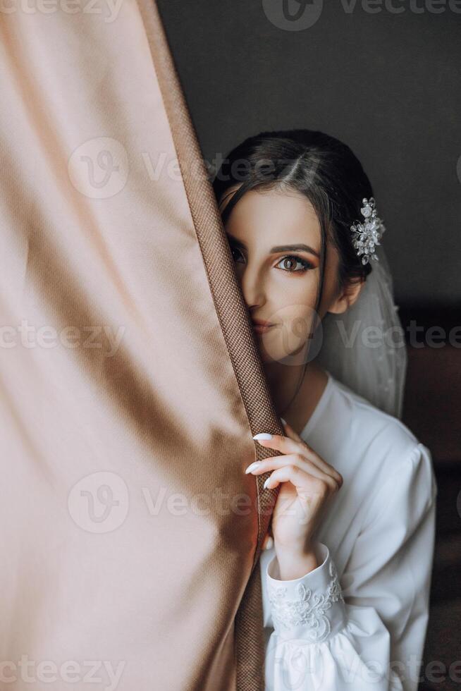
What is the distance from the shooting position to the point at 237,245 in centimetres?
89

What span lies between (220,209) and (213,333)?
1.11 ft

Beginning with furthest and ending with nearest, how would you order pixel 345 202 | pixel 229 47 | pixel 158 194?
pixel 229 47, pixel 345 202, pixel 158 194

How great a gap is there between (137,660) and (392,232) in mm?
1032

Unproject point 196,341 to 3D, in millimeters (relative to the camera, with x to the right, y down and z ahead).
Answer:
(-38, -4, 668)

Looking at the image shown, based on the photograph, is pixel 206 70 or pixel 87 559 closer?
pixel 87 559

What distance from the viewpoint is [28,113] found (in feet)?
2.07

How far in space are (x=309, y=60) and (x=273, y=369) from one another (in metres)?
0.69

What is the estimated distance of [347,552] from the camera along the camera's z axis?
3.14 feet

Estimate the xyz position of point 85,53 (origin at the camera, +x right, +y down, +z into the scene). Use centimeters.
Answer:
(-15, -30, 63)

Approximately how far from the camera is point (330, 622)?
2.69 feet

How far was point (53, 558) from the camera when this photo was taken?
68 cm

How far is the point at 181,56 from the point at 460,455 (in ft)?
3.38

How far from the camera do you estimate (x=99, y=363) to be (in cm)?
65

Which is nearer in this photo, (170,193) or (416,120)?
(170,193)

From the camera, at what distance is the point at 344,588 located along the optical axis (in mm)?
922

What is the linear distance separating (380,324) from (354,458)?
299 mm

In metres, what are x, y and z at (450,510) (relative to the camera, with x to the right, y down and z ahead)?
(0.46, 0.34, 1.25)

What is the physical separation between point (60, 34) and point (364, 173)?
0.56 metres

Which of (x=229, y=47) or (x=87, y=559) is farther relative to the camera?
(x=229, y=47)

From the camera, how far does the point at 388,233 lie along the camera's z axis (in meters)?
1.37

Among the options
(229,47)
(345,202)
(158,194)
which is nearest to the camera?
(158,194)

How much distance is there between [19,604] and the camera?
2.22 feet
